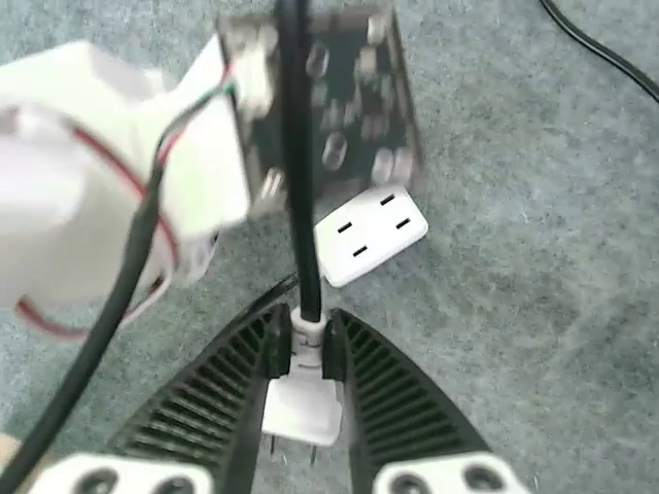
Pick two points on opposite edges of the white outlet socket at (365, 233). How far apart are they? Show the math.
Physical span ≈ 3.0 cm
Edges: (346, 203), (383, 261)
Span in the image = √((383 - 346)² + (261 - 203)²) = 69 px
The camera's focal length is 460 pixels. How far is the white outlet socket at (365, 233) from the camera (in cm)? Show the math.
Depth = focal length × physical span / span in the image = 460 × 3.0 / 69 = 20.0 cm
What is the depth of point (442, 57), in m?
0.219
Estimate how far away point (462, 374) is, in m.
0.211
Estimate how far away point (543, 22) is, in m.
0.217
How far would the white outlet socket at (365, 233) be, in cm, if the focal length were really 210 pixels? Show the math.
Depth = focal length × physical span / span in the image = 210 × 3.0 / 69 = 9.1 cm
